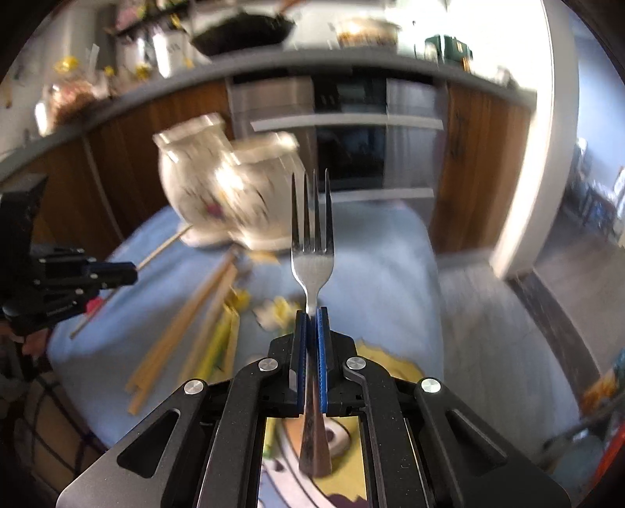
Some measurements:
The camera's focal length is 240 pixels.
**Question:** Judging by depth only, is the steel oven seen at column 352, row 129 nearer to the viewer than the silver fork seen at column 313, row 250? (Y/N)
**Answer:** N

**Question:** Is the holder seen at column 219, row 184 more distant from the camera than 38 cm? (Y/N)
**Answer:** N

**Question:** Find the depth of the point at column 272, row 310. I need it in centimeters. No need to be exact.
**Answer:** 21 cm

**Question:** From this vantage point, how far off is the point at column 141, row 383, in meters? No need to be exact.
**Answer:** 0.14 m

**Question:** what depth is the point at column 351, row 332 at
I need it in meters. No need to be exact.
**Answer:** 0.19 m

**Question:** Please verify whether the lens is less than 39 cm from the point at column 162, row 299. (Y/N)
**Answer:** Y

